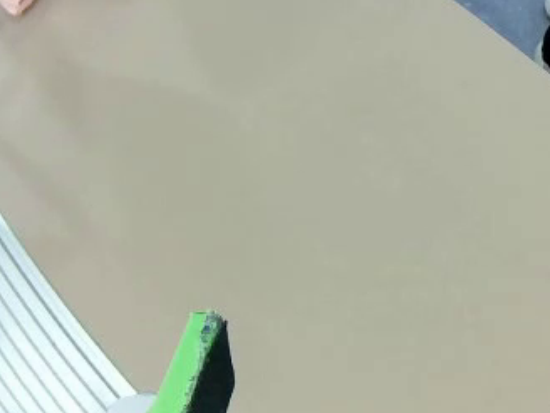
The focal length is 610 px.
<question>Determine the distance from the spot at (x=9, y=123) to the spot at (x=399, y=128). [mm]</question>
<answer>538 millimeters</answer>
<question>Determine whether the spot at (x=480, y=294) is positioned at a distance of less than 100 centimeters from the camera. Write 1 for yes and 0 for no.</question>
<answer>1</answer>
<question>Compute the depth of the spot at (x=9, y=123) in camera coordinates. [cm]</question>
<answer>80.4 centimeters</answer>
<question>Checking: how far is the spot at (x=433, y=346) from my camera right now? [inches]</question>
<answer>24.5 inches</answer>
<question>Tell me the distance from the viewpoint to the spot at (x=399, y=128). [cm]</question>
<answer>67.7 centimeters</answer>
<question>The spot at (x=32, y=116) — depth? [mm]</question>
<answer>797 millimeters</answer>
